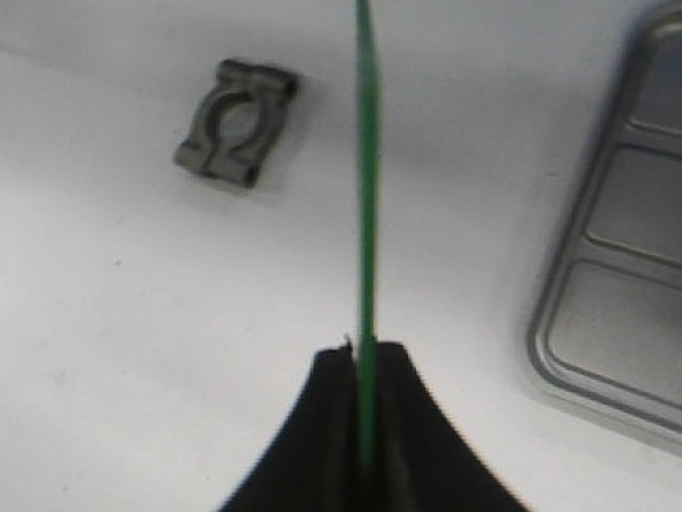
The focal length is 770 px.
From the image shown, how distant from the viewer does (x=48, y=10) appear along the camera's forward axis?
1.345ft

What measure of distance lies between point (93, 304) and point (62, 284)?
0.073ft

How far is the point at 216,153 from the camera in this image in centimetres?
33.3

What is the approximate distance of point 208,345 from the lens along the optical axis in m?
0.330

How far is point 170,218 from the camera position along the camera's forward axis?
351mm

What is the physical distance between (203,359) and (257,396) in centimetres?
3.0

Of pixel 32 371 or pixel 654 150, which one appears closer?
pixel 654 150

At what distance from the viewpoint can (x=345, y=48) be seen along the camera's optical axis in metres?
0.330

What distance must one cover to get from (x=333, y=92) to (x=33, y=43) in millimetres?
184

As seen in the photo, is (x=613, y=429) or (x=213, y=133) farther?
(x=213, y=133)

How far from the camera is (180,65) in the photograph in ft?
1.198

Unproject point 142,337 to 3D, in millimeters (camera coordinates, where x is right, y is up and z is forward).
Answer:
(-86, -35, 344)

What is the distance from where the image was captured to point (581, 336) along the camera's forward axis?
0.876ft

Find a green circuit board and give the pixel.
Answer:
(363, 148)

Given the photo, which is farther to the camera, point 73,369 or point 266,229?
point 73,369

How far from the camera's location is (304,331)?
0.313 m

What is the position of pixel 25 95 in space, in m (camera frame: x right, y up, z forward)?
(-0.165, 0.084, 0.404)
